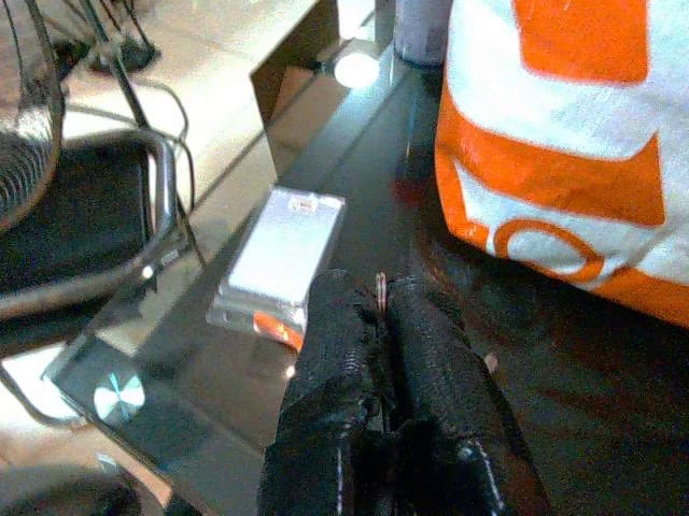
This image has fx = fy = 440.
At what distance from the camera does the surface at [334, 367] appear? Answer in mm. 63
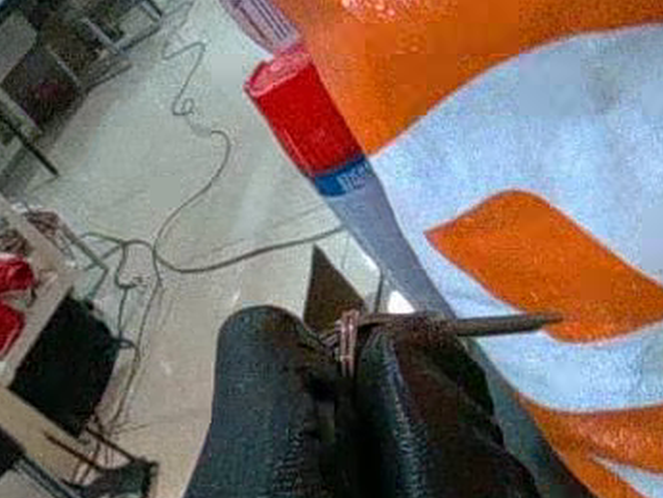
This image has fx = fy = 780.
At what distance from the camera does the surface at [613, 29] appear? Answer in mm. 181
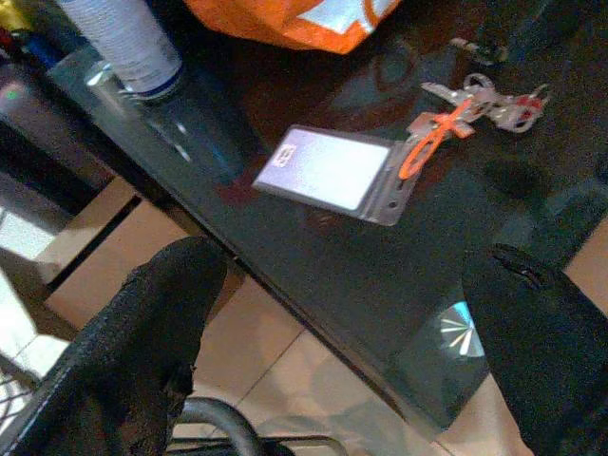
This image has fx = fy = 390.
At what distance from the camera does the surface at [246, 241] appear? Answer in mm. 262
